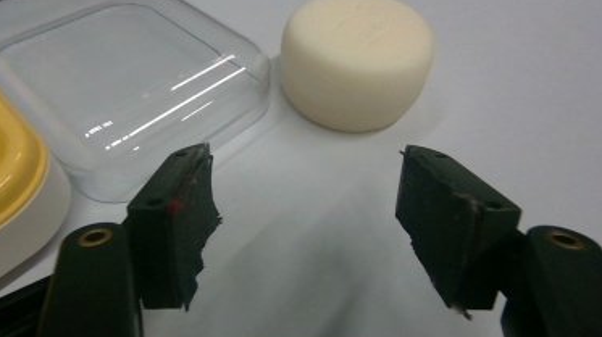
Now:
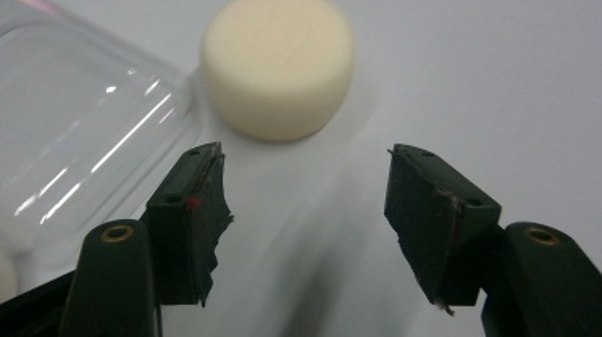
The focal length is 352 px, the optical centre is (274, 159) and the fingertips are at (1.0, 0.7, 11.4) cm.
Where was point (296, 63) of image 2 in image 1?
[377, 48]
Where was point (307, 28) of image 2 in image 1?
[390, 22]
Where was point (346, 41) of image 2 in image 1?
[426, 38]
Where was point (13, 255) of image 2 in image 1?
[75, 172]
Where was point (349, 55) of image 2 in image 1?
[428, 52]
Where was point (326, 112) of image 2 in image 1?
[397, 105]
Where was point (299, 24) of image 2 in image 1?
[383, 19]
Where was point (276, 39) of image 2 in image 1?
[360, 27]
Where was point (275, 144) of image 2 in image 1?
[339, 133]
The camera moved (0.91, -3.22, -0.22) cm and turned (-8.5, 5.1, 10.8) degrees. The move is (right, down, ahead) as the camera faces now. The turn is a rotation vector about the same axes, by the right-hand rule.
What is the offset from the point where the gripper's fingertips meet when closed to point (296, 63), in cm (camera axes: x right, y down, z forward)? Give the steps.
In image 1: (377, 48)
Lens distortion: small
Corrected for the turn = (377, 48) rotated by (8.5, -5.1, -10.8) degrees = (321, -25)
Disparity in y = -25 - 63 = -88 px
Pixels from centre = -25 - 159 = -184 px
Depth = (focal length * move down - pixels from centre * move ahead) / disparity = (352 * (-3.22) - (-184) * (-0.22)) / (-88) = (-1133.44 - 40.48) / (-88) = -1173.92 / (-88) = 13.3 cm
Right of the camera = (x - centre x) * depth / focal length = (296 - 274) * 13.3 / 352 = 0.8 cm
Down from the camera = (y - centre y) * depth / focal length = (63 - 159) * 13.3 / 352 = -3.6 cm
Offset = (right, down, depth) - fingertips = (0.8, -3.6, 13.3) - (1.0, 0.7, 11.4) = (-0.2, -4.3, 1.9) cm
If I closed now, would that point be between the fingertips? no
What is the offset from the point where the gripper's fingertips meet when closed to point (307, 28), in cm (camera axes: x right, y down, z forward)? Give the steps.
In image 1: (390, 22)
Lens distortion: small
Corrected for the turn = (390, 22) rotated by (8.5, -5.1, -10.8) degrees = (330, -56)
Disparity in y = -56 - 28 = -84 px
Pixels from centre = -56 - 159 = -215 px
Depth = (focal length * move down - pixels from centre * move ahead) / disparity = (352 * (-3.22) - (-215) * (-0.22)) / (-84) = (-1133.44 - 47.3) / (-84) = -1180.74 / (-84) = 14.1 cm
Right of the camera = (x - centre x) * depth / focal length = (307 - 274) * 14.1 / 352 = 1.3 cm
Down from the camera = (y - centre y) * depth / focal length = (28 - 159) * 14.1 / 352 = -5.2 cm
Offset = (right, down, depth) - fingertips = (1.3, -5.2, 14.1) - (1.0, 0.7, 11.4) = (0.3, -5.9, 2.7) cm
If I closed now, would that point be between the fingertips? no
